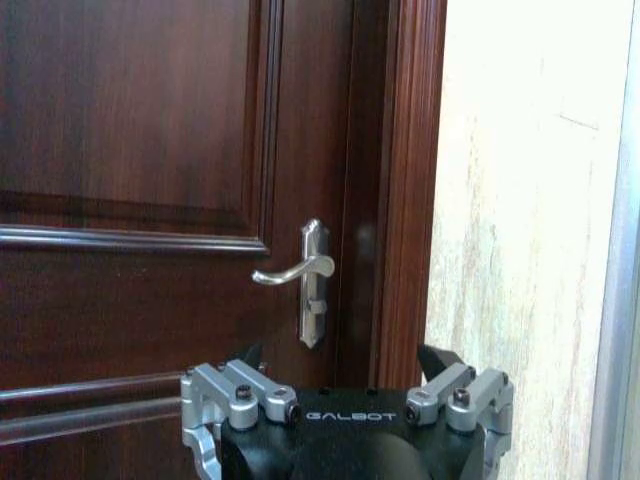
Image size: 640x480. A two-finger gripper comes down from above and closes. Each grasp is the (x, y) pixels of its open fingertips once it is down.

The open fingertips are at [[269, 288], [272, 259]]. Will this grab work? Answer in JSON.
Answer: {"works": true}

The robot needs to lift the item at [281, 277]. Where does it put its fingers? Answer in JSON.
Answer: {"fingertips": [[289, 251], [291, 285]]}

